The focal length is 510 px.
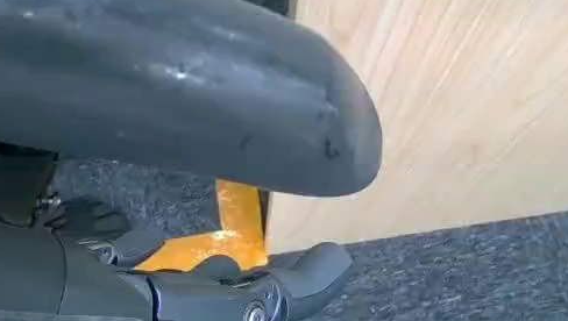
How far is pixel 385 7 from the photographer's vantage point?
0.27 meters

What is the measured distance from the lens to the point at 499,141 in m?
0.48

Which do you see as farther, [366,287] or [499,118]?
[366,287]

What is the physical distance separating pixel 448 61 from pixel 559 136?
0.733ft

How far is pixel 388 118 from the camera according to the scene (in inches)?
15.39

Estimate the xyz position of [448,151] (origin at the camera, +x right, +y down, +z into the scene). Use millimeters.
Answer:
(148, -9, 480)

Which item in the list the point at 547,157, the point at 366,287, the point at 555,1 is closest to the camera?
the point at 555,1

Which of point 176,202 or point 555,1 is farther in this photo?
point 176,202

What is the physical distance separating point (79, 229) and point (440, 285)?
49.9 cm

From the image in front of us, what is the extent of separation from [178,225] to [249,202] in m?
0.11

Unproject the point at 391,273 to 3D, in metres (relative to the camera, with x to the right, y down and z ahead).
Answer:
(0.143, 0.153, 0.715)

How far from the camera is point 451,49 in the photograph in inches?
12.61

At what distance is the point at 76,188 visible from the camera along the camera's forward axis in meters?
0.73

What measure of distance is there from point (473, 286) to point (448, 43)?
19.50 inches

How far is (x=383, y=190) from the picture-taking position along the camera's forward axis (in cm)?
54.4

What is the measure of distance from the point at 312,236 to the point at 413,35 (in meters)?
0.41

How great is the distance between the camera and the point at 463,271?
0.73 metres

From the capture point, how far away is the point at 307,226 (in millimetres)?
623

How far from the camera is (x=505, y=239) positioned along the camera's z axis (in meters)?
0.75

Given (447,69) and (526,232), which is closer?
(447,69)

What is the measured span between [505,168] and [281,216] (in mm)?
239

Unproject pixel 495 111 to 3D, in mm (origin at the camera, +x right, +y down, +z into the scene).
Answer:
(164, -40, 417)

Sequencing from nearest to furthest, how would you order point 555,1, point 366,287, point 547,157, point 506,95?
point 555,1, point 506,95, point 547,157, point 366,287
